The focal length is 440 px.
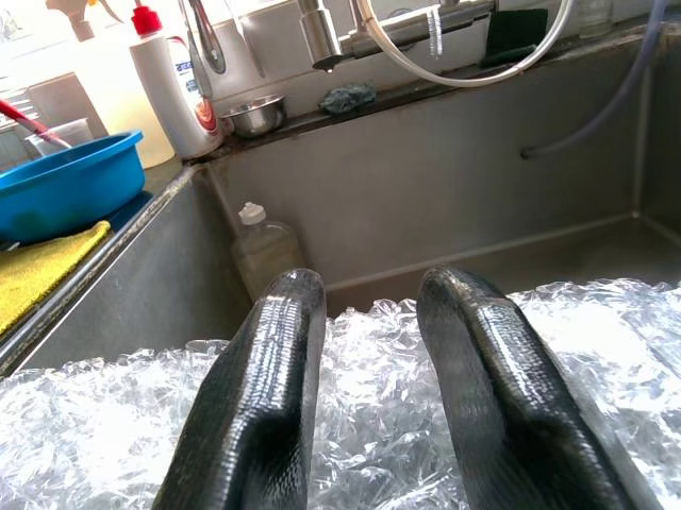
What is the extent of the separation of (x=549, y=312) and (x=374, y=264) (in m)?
0.470

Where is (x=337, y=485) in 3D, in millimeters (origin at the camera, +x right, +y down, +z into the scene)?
(-1, 51, 90)

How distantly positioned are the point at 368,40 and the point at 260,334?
0.464 metres

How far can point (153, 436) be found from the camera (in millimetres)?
111

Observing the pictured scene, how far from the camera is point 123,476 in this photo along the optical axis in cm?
10.1

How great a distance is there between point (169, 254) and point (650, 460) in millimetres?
380

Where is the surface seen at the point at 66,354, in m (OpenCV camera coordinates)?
(-0.166, 0.062, 0.251)

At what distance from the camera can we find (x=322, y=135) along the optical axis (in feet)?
1.658

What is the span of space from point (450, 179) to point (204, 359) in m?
0.455

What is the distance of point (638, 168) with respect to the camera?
521 millimetres

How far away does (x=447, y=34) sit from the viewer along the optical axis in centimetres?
49.3

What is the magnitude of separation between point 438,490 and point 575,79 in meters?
0.521

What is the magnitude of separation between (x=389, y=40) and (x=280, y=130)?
0.159m

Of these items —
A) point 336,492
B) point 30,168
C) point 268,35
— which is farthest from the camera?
point 268,35

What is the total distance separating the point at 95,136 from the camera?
529mm

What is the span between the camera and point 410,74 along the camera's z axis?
0.502 m

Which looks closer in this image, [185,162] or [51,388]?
[51,388]

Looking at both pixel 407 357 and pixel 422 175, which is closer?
pixel 407 357

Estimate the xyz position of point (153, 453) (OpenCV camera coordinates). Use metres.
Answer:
(-0.048, 0.051, 0.105)

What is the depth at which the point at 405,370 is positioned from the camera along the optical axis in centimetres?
10.9

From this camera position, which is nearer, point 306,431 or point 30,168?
point 306,431

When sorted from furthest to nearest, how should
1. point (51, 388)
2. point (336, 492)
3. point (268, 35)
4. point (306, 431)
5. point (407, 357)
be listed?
point (268, 35) → point (51, 388) → point (407, 357) → point (336, 492) → point (306, 431)

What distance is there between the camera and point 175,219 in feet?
1.362
